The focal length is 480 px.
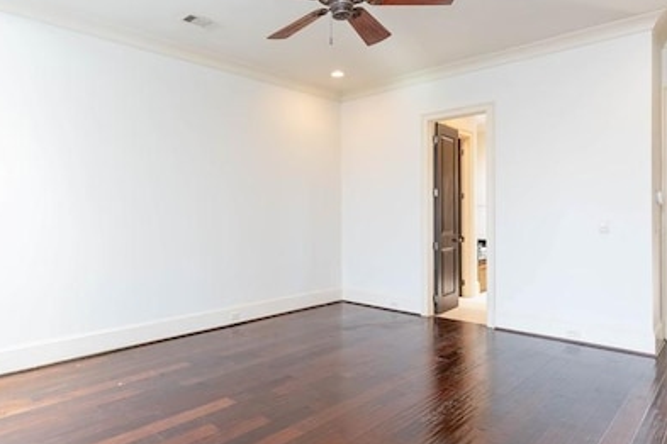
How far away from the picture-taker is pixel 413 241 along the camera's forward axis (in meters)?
6.08

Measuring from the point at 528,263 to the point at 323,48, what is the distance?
3088mm

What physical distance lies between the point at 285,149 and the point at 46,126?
281 cm

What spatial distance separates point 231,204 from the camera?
5416 millimetres

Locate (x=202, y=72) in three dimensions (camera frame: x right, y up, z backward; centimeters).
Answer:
(-141, 159, -512)

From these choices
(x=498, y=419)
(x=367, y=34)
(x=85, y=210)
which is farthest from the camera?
(x=85, y=210)

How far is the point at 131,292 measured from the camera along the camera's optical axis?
176 inches

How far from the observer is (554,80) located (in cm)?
499

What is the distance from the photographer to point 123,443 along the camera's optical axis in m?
2.56

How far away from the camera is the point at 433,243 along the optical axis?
603 centimetres

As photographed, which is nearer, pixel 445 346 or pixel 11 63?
pixel 11 63

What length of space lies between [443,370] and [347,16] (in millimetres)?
2740

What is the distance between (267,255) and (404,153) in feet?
7.07

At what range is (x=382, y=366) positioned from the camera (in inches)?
155

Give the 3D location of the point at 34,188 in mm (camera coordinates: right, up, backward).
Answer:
(-2505, 273, -3856)

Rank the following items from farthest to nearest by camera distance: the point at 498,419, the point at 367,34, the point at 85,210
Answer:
1. the point at 85,210
2. the point at 367,34
3. the point at 498,419

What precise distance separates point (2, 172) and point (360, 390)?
10.7 feet

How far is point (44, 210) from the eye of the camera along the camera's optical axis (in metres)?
3.91

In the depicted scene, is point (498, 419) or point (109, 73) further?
point (109, 73)

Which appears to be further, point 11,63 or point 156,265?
point 156,265

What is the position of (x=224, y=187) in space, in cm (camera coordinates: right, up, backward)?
(-124, 38, -534)

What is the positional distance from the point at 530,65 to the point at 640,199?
171cm

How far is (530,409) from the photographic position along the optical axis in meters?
3.12
